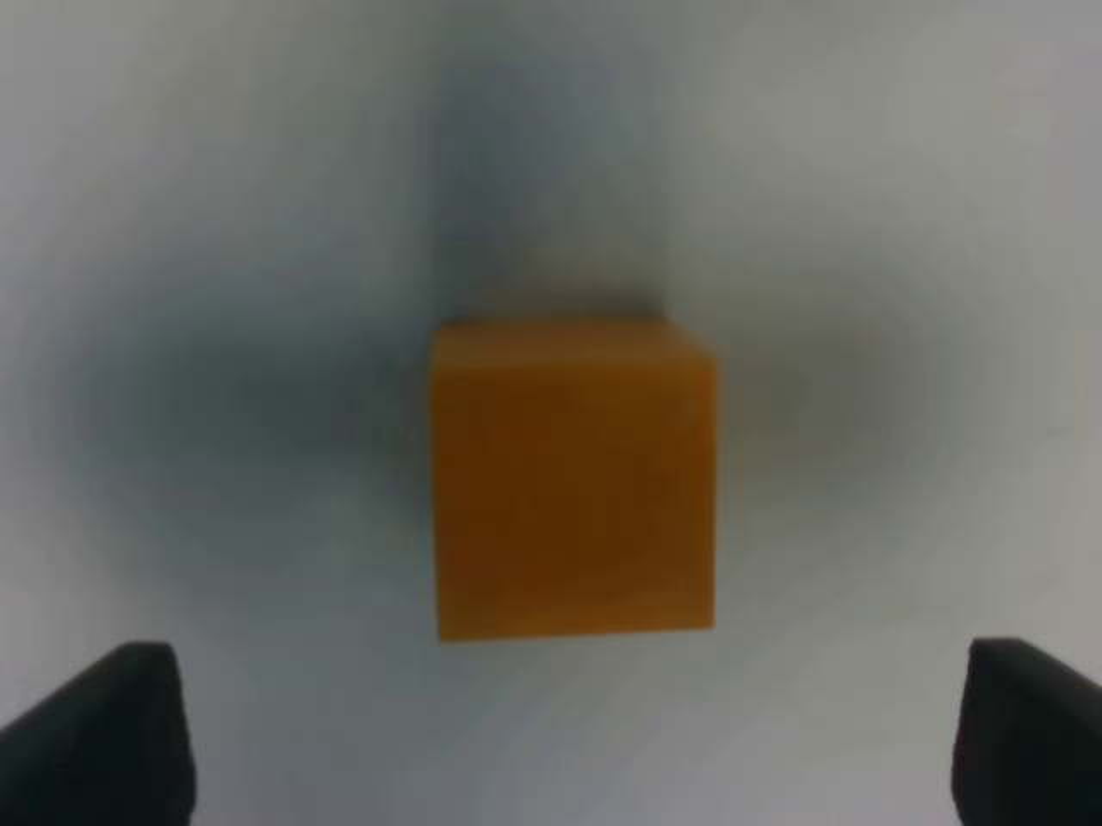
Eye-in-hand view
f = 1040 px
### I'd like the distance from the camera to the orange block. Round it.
16 centimeters

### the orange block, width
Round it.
4 centimeters

